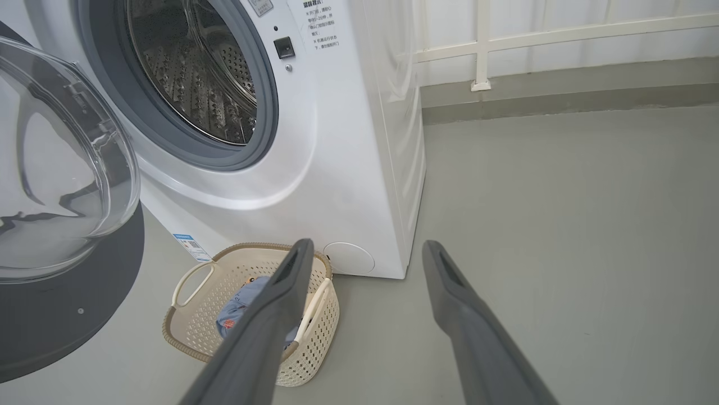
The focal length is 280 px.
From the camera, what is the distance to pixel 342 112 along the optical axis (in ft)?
1.100

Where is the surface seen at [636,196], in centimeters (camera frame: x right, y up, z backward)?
(58.4, 1.2, -57.0)

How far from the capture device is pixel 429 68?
1.050 metres

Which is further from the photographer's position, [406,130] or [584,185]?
[584,185]

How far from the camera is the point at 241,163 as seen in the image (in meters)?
0.461

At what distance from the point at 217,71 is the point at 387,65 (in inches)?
14.57

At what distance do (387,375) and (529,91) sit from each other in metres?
0.967

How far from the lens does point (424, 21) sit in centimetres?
94.8

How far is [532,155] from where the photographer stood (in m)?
0.770

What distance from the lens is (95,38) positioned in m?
0.375

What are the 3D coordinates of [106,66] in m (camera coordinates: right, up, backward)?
(-0.381, 0.204, -0.402)

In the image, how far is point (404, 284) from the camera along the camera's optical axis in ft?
1.772

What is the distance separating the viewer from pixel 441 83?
3.548 ft

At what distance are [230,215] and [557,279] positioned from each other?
0.603m

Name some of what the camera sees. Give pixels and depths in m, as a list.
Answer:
- basket (191, 332): 0.481 m
- low grey kerb (561, 95): 0.869 m

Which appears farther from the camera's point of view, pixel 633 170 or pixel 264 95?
pixel 633 170

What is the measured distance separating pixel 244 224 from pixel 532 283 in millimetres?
538
